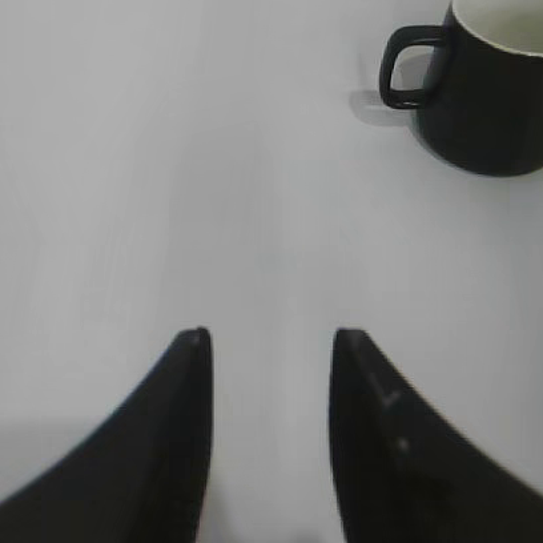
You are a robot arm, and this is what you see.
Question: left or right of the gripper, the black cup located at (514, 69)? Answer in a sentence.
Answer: Aligning the TCP with the black cup located at (514, 69) requires a shift to the right.

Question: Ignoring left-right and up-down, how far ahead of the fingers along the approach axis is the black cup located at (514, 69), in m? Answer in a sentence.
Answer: Along where the gripper points, the separation between its tips and the black cup located at (514, 69) is 0.240 m.

